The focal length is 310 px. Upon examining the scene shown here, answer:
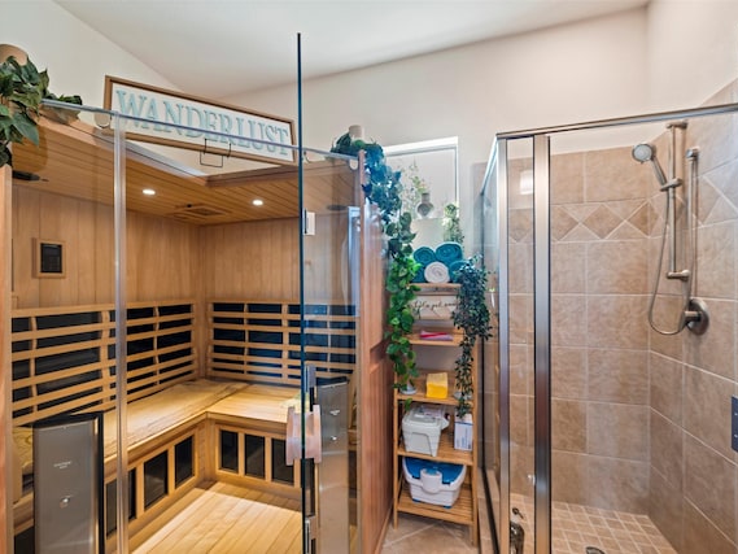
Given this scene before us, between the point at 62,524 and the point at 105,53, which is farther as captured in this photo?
the point at 105,53

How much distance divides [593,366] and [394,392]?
43.4 inches

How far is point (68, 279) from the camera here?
1112mm

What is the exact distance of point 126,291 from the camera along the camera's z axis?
1.27 meters

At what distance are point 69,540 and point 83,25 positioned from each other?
251cm

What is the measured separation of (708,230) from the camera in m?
1.40

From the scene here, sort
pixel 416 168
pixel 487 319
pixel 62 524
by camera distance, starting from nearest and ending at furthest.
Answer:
pixel 62 524 < pixel 487 319 < pixel 416 168

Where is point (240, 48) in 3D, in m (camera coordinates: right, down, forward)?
(-0.84, -1.47, 1.95)

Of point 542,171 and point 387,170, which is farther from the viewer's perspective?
point 387,170

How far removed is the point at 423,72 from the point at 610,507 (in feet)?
9.12

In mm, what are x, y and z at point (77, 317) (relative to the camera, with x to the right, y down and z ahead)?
(-1146, 157, 1139)

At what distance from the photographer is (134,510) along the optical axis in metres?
1.35

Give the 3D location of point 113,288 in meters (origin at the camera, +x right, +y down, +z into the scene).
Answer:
(-1.04, 0.05, 1.19)

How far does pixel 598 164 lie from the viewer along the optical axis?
1.78 meters

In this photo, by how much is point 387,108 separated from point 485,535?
100 inches

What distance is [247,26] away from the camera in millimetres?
1785

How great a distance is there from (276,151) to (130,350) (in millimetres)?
1112

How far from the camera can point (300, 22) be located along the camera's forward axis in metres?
1.77

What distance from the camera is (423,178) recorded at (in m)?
2.06

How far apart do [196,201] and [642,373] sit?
8.15ft

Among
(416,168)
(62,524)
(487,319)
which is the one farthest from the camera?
(416,168)

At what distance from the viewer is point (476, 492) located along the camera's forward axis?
1.66 meters

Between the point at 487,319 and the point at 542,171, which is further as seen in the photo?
the point at 487,319
